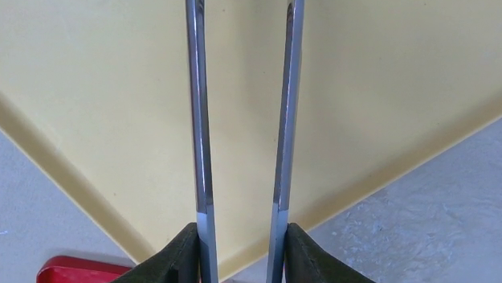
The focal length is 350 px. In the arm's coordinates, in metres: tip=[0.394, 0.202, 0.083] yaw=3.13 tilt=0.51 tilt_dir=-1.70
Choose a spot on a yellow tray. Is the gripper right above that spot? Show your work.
Yellow tray: at (426, 63)
Where the gripper would land: (237, 176)
Gap right in the picture ≈ 0.103 m
Gap up in the picture ≈ 0.064 m
Picture right, in the arm's axes = (cos(yaw), sin(yaw)) = (cos(3.13), sin(3.13)) = (-1.000, 0.012)
Picture up, in the arm's axes = (-sin(yaw), cos(yaw)) = (-0.012, -1.000)
Move = gap right × picture right + gap up × picture up = 0.103 × (-1.000, 0.012) + 0.064 × (-0.012, -1.000) = (-0.104, -0.063) m
Target = tip + move = (0.394, 0.202) + (-0.104, -0.063) = (0.290, 0.139) m
Length of the move = √((-0.104)² + (-0.063)²) = 0.122 m
Lined up (within 0.02 m)? 0.122 ≥ 0.02, so no
